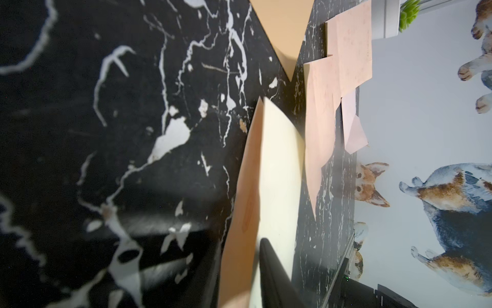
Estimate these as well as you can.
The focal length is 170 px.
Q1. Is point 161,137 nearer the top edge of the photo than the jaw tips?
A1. yes

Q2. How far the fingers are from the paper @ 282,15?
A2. 6.7 inches

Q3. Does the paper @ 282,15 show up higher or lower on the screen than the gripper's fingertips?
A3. higher

